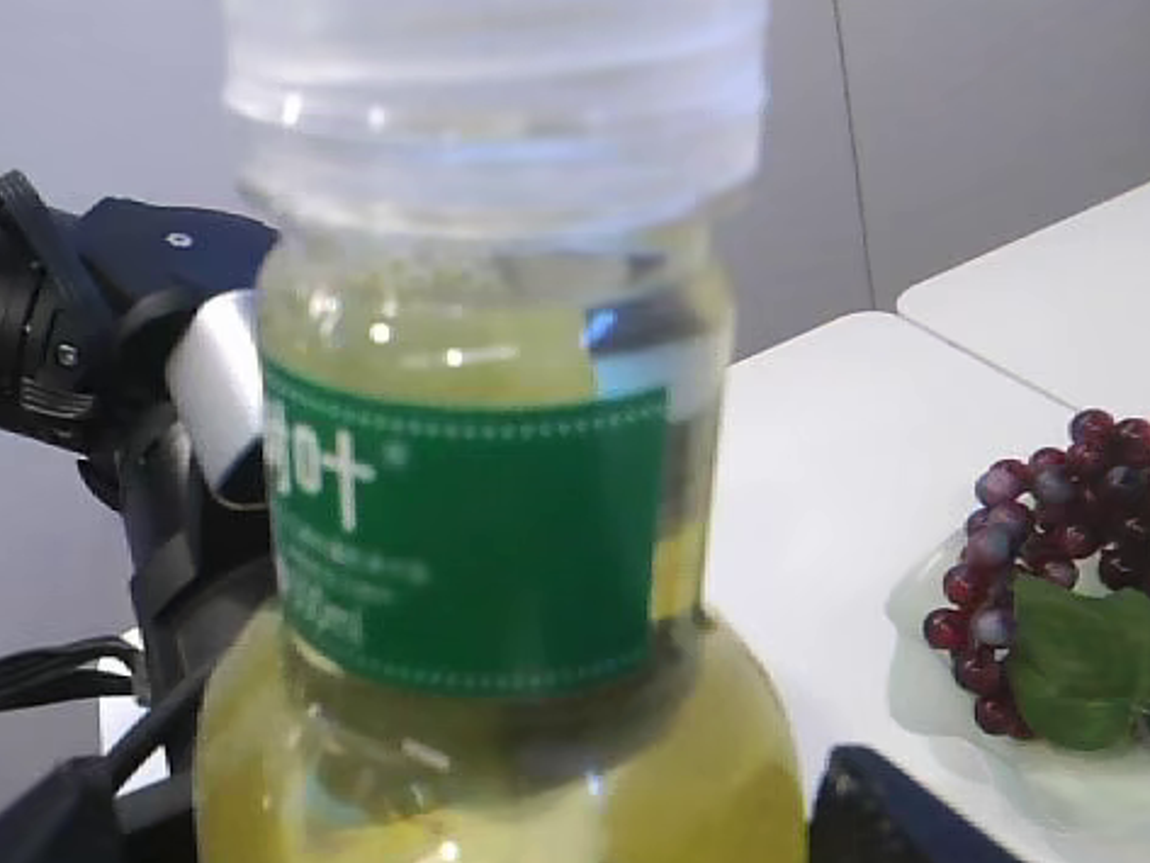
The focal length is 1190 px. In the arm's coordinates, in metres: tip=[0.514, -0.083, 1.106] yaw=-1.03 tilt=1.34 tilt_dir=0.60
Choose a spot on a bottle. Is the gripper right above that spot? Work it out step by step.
Bottle: at (502, 798)
Where the gripper would land: (455, 785)
Error right in the image ≈ 0.006 m
Error up in the image ≈ -0.013 m
Image right, in the arm's axes = (cos(yaw), sin(yaw)) = (cos(-1.03), sin(-1.03)) = (0.515, -0.857)
Image up, in the arm's axes = (-sin(yaw), cos(yaw)) = (0.857, 0.515)
Move = error right × image right + error up × image up = 0.006 × (0.515, -0.857) + (-0.013) × (0.857, 0.515) = (-0.008, -0.012) m
Target = tip + move = (0.514, -0.083) + (-0.008, -0.012) = (0.506, -0.095) m
Distance to move = √((-0.008)² + (-0.012)²) = 0.014 m
Lined up (within 0.02 m)? 0.014 < 0.02, so yes
